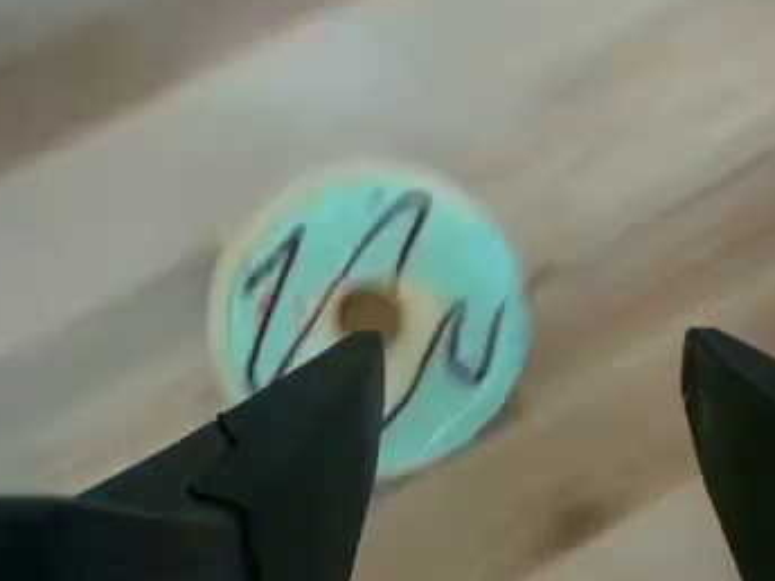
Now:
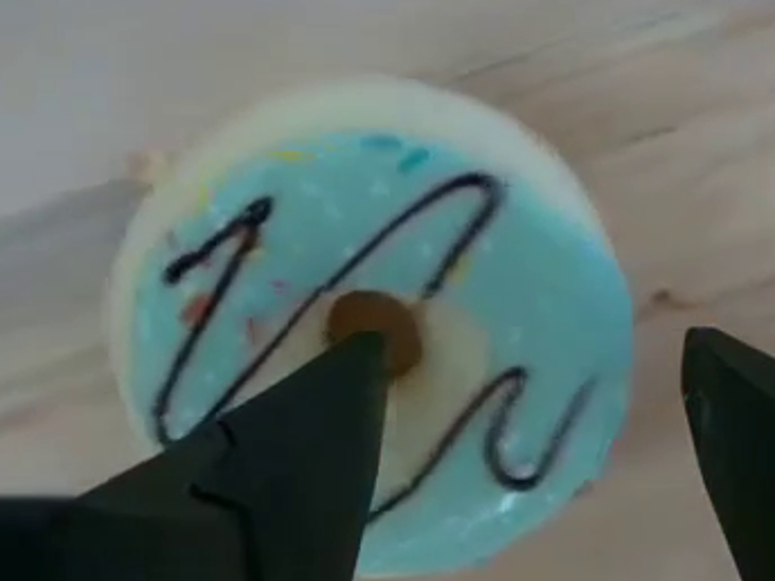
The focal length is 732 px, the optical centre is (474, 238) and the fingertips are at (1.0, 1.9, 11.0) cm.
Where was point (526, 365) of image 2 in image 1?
[461, 301]
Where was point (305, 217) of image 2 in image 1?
[321, 236]
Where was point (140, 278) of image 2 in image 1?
[229, 292]
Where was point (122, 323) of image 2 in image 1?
[218, 326]
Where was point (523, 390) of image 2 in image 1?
[463, 319]
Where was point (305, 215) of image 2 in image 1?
[320, 235]
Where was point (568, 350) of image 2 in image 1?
[483, 291]
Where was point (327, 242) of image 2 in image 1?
[336, 249]
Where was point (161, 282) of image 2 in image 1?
[242, 292]
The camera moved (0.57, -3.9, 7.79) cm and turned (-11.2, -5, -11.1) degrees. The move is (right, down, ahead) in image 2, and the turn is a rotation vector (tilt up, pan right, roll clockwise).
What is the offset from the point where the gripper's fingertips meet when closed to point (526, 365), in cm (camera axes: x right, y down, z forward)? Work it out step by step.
Same point in image 1: (461, 301)
Lens distortion: small
Without the rotation = (461, 301) rotated by (11.2, 5, 11.1) degrees = (527, 161)
Parallax in y = 161 − 365 = -204 px
Pixels from centre = 161 − 238 = -77 px
Depth = (focal length × move down − pixels from centre × move ahead) ÷ parallax = (732 × (-3.9) − (-77) × 7.79) ÷ (-204) = (-2854.8 − (-599.83)) ÷ (-204) = -2254.97 ÷ (-204) = 11.1 cm
Right of the camera = (x − centre x) × depth ÷ focal length = (526 − 474) × 11.1 ÷ 732 = 0.8 cm
Down from the camera = (y − centre y) × depth ÷ focal length = (365 − 238) × 11.1 ÷ 732 = 1.9 cm
Offset = (right, down, depth) − fingertips = (0.8, 1.9, 11.1) − (1.0, 1.9, 11.0) = (-0.2, 0.0, 0.1) cm
Between the fingers? yes
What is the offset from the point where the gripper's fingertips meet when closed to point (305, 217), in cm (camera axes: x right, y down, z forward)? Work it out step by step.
Same point in image 1: (321, 236)
Lens distortion: small
Without the rotation = (321, 236) rotated by (11.2, 5, 11.1) degrees = (401, 69)
Parallax in y = 69 − 217 = -148 px
Pixels from centre = 69 − 238 = -169 px
Depth = (focal length × move down − pixels from centre × move ahead) ÷ parallax = (732 × (-3.9) − (-169) × 7.79) ÷ (-148) = (-2854.8 − (-1316.51)) ÷ (-148) = -1538.29 ÷ (-148) = 10.4 cm
Right of the camera = (x − centre x) × depth ÷ focal length = (305 − 474) × 10.4 ÷ 732 = -2.4 cm
Down from the camera = (y − centre y) × depth ÷ focal length = (217 − 238) × 10.4 ÷ 732 = -0.3 cm
Offset = (right, down, depth) − fingertips = (-2.4, -0.3, 10.4) − (1.0, 1.9, 11.0) = (-3.4, -2.2, -0.6) cm
Between the fingers? no
